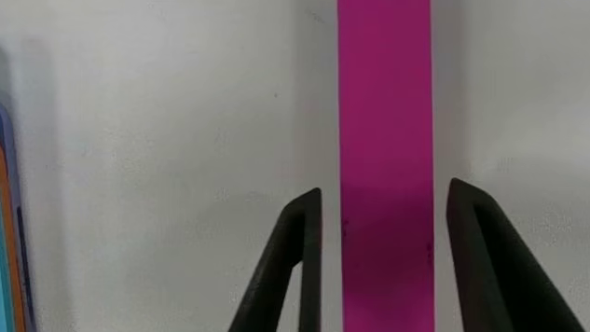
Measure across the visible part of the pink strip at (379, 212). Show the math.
Actual size ≈ 1.9 cm
Opposite edges: (341, 213), (432, 211)
Size in pixels = √((432 - 341)² + (213 - 211)²) = 91 px
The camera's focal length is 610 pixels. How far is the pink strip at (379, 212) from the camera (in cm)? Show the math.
Distance from the camera = focal length × actual size / size in pixels = 610 × 1.9 / 91 = 12.7 cm
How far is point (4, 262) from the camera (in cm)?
13.0
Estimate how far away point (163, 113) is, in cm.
13.8
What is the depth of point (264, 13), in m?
0.14
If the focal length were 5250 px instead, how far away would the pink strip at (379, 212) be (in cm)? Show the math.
Distance from the camera = focal length × actual size / size in pixels = 5250 × 1.9 / 91 = 109.6 cm
